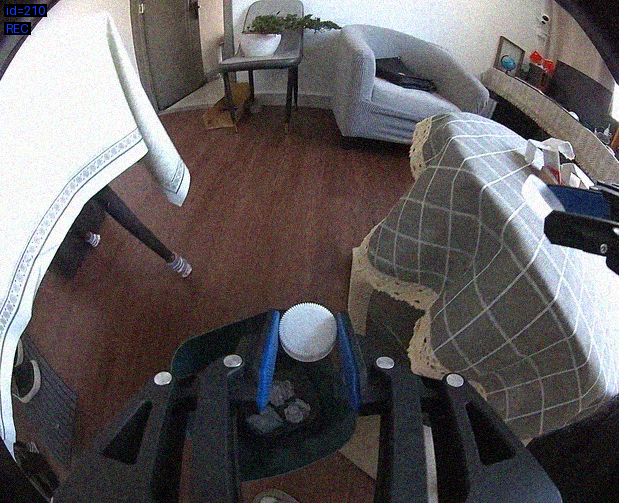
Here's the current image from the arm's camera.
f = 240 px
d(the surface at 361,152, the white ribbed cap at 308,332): 116 cm
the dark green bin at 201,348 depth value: 32 cm
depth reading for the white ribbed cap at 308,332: 12 cm
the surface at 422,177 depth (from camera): 22 cm
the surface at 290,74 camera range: 92 cm
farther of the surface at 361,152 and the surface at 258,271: the surface at 361,152
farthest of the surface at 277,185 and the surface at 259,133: the surface at 259,133
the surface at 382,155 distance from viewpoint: 109 cm
